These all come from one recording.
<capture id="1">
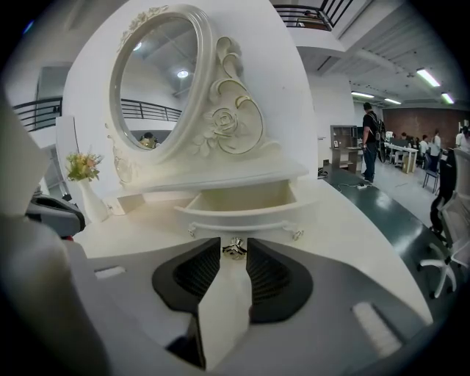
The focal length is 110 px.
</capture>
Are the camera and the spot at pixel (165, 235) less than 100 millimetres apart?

No.

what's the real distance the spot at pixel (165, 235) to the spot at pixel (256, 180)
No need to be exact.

218 millimetres.

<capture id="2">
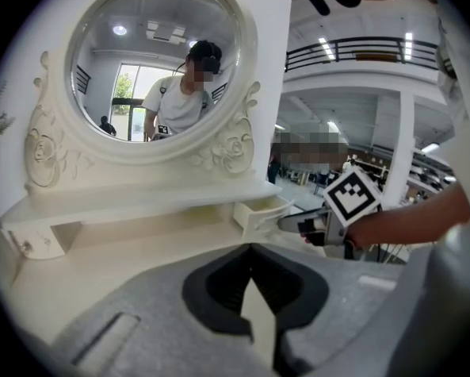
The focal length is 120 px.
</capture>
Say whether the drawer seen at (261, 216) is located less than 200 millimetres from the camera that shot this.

No.

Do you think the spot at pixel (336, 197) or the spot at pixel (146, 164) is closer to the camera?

The spot at pixel (336, 197).

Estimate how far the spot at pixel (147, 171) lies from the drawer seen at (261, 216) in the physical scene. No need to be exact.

278 millimetres.

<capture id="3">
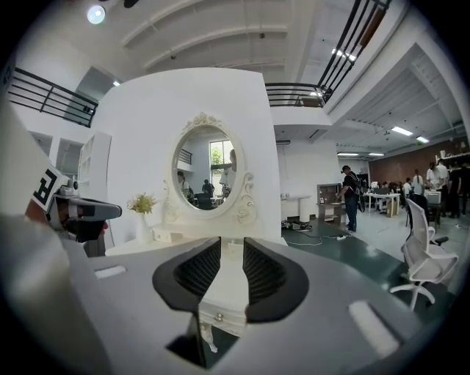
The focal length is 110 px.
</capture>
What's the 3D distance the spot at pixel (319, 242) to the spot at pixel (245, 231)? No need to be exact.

2112 millimetres.

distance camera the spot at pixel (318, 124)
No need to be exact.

1942 millimetres.

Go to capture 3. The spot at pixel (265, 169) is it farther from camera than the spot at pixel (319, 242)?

No.

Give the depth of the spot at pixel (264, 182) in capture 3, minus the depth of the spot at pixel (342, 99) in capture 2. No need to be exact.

-991 millimetres.

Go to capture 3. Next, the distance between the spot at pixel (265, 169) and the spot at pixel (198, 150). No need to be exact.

475 millimetres.

